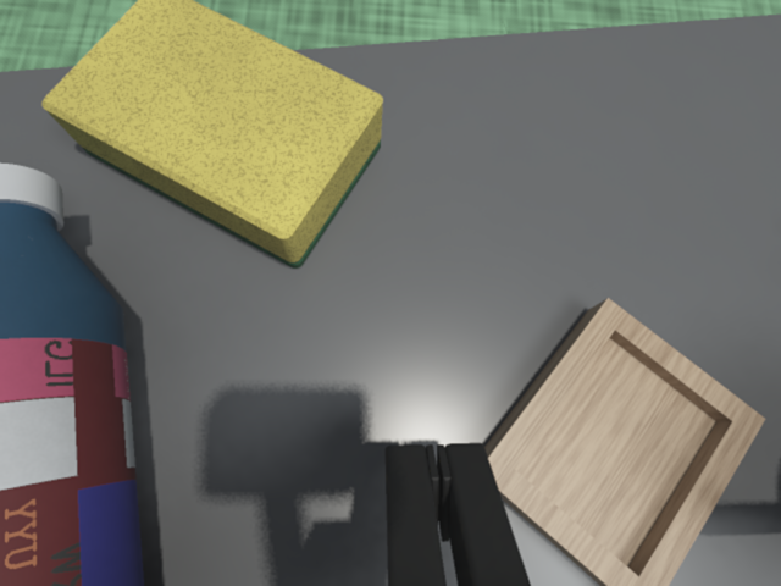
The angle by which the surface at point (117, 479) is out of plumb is 7 deg.
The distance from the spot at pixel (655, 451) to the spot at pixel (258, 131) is 7 inches.
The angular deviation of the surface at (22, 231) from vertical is 39 deg.
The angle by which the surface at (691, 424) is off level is 0 deg.
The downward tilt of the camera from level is 73 deg.
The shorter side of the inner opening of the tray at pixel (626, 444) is 2 inches.
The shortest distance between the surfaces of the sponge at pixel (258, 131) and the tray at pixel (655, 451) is 4 inches.
